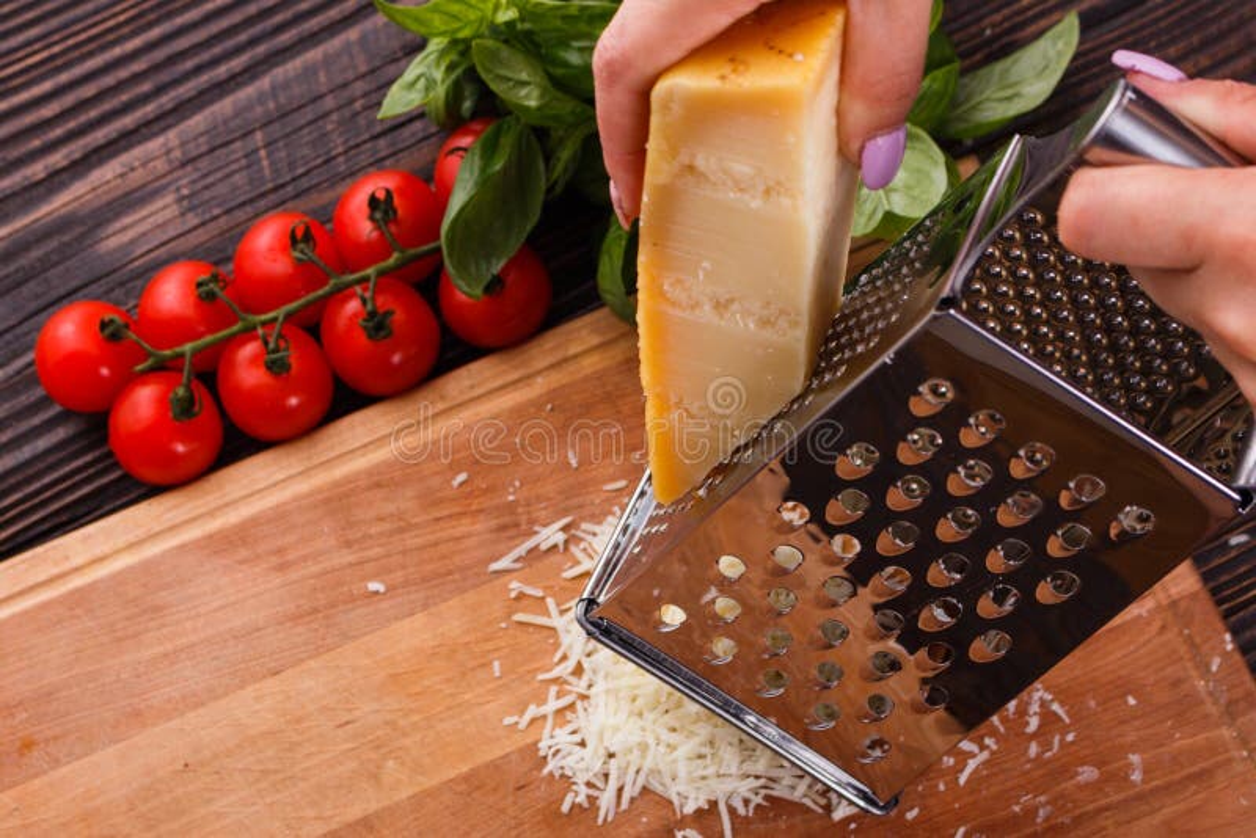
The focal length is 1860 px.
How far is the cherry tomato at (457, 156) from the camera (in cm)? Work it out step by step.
Endpoints: (492, 118), (441, 207)
True size: about 2.9 cm
Size in pixels = sqrt((492 - 441)^2 + (207 - 118)^2) = 103 px
Depth = focal length * true size / size in pixels = 1860 * 2.9 / 103 = 52.4 cm
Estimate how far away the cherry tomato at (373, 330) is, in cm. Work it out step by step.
Endpoints: (320, 337), (441, 337)
True size: about 3.3 cm
Size in pixels = 441 - 320 = 121 px
Depth = focal length * true size / size in pixels = 1860 * 3.3 / 121 = 50.7 cm
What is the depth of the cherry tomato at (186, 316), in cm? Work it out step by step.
Endpoints: (206, 261), (158, 348)
True size: about 2.8 cm
Size in pixels = sqrt((206 - 158)^2 + (348 - 261)^2) = 99 px
Depth = focal length * true size / size in pixels = 1860 * 2.8 / 99 = 52.6 cm
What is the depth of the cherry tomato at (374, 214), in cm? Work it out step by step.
Endpoints: (402, 170), (402, 280)
True size: about 3.1 cm
Size in pixels = 280 - 170 = 110 px
Depth = focal length * true size / size in pixels = 1860 * 3.1 / 110 = 52.4 cm
